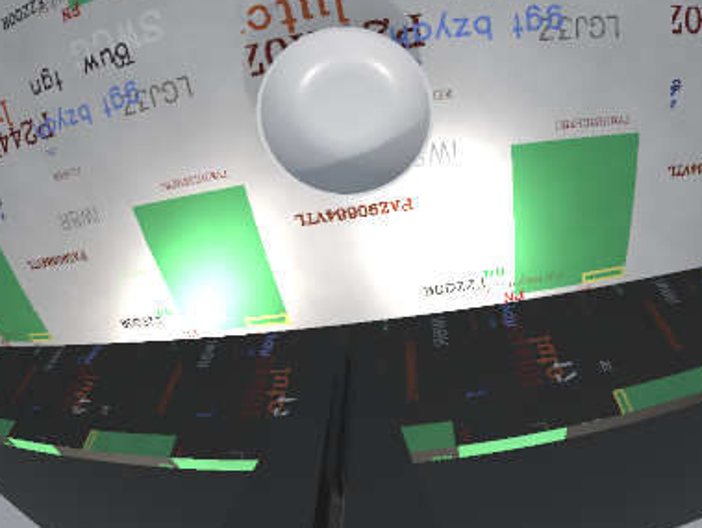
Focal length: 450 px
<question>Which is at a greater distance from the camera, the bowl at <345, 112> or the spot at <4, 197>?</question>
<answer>The spot at <4, 197>, it's more distant.</answer>
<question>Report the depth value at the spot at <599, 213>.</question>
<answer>Around 36.9 cm.</answer>
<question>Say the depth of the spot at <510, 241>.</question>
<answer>Roughly 39.2 cm from the viewpoint.</answer>
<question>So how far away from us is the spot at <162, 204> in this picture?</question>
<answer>Roughly 39.4 cm from the viewpoint.</answer>
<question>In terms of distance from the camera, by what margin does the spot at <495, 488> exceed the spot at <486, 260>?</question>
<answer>189.7 cm.</answer>
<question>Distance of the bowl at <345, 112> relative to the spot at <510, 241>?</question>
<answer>roughly 18.7 cm</answer>
